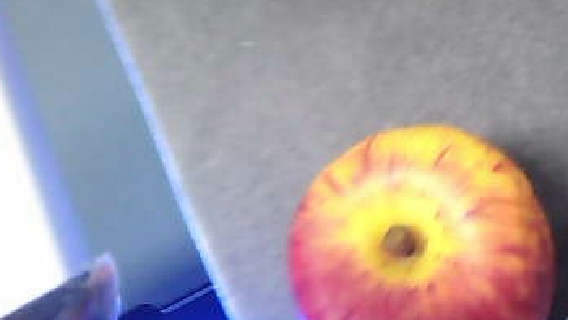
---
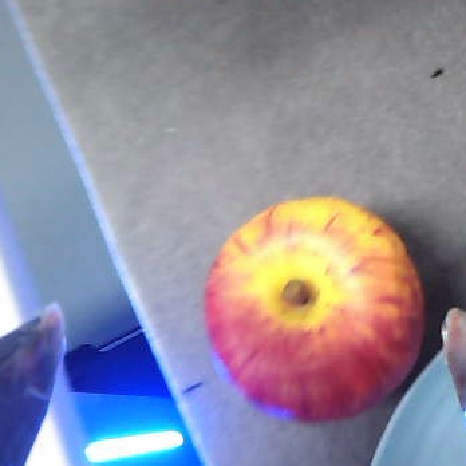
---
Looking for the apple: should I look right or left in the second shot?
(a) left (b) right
(b) right
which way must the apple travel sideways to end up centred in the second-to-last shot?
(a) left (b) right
(a) left
